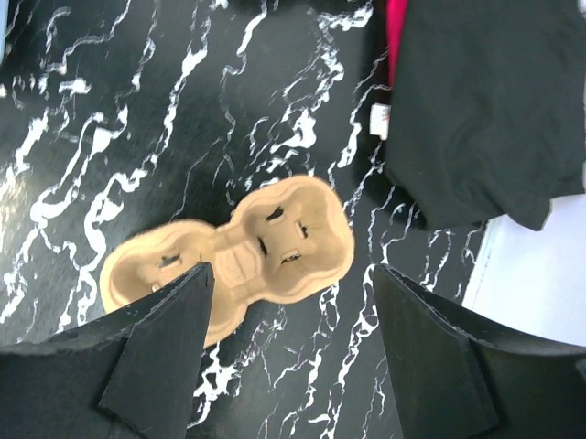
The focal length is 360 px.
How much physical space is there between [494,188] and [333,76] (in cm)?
20.8

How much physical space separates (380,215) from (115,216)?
26.4cm

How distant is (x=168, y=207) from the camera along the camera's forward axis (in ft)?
1.074

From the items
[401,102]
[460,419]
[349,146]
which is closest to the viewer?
[460,419]

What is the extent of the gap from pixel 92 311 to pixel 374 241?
0.918 feet

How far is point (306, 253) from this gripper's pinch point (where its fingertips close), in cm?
21.6

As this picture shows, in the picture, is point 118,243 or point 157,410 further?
point 118,243

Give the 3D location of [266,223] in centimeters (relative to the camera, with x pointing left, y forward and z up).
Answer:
(2.9, 35.2, 0.0)

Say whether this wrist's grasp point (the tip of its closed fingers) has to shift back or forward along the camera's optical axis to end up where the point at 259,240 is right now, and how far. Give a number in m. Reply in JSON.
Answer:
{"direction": "forward", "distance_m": 0.200}

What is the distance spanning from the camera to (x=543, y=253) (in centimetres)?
42.1

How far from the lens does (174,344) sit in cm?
10.1

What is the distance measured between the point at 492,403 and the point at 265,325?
1.009 feet

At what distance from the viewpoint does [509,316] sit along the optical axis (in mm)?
425

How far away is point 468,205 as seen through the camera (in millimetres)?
380

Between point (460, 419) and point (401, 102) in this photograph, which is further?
point (401, 102)

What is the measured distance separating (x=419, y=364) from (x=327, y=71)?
347 millimetres

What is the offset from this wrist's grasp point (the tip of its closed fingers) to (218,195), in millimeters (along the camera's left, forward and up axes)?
(73, 192, 46)

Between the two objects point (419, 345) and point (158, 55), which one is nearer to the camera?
point (419, 345)

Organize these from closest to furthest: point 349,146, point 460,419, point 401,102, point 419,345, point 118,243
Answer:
point 460,419 < point 419,345 < point 118,243 < point 401,102 < point 349,146

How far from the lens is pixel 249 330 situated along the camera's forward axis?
34.9 centimetres

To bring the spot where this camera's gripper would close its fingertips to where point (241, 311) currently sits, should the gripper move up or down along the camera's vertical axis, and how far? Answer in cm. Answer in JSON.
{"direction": "down", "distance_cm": 5.5}

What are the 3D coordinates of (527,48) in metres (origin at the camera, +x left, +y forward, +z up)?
(-0.249, 0.381, 0.189)

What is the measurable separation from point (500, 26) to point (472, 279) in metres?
0.282

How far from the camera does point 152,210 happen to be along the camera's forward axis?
12.72 inches

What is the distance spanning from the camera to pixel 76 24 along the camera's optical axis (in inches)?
12.05

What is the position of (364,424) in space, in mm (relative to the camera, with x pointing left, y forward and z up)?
(-74, 386, -219)

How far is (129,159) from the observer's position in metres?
0.318
